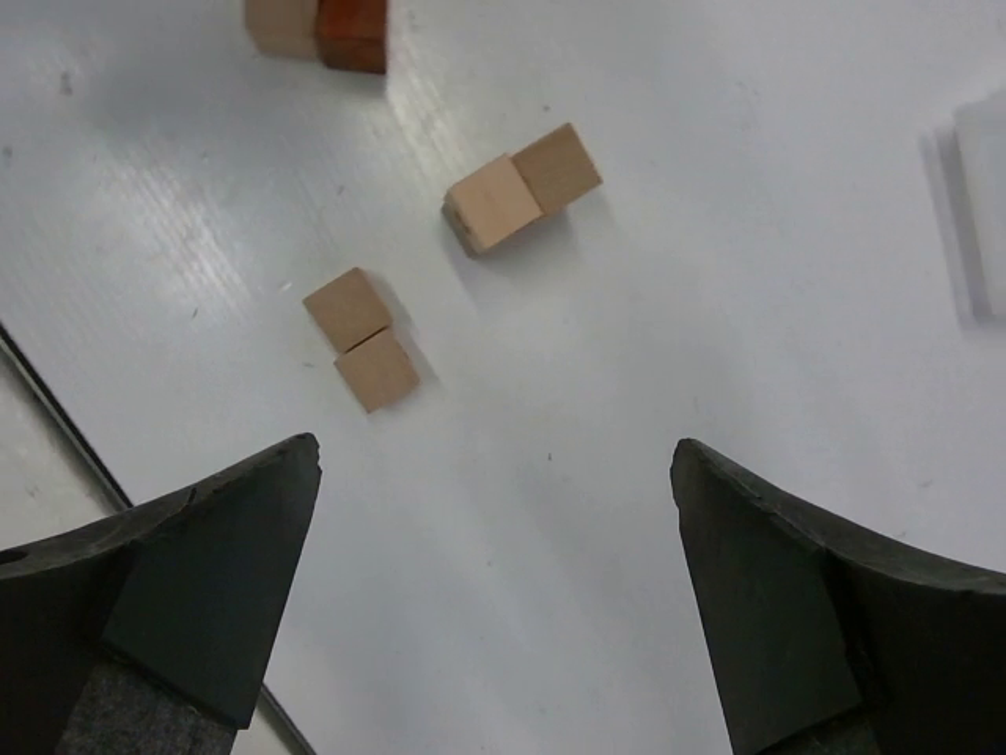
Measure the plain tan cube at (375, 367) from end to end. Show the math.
True span: about 3.1 cm
Endpoints: (361, 343), (395, 400)
Span in the image = sqrt((395 - 361)^2 + (400 - 343)^2) = 66 px
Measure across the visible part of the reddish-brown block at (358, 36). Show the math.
True span: about 2.9 cm
Endpoints: (316, 36), (385, 36)
Span in the image = 385 - 316 = 69 px
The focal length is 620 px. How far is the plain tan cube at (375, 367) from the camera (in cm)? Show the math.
Distance from the camera = focal length * true span / span in the image = 620 * 3.1 / 66 = 29.1 cm
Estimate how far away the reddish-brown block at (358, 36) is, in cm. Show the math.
Distance from the camera = focal length * true span / span in the image = 620 * 2.9 / 69 = 26.1 cm
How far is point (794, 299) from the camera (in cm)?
35.8
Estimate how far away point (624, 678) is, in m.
0.371
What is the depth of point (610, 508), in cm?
35.5
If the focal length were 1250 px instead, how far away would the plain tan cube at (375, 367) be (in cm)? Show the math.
Distance from the camera = focal length * true span / span in the image = 1250 * 3.1 / 66 = 58.7 cm
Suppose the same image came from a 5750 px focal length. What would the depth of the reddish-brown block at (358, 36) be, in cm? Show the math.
Distance from the camera = focal length * true span / span in the image = 5750 * 2.9 / 69 = 241.7 cm
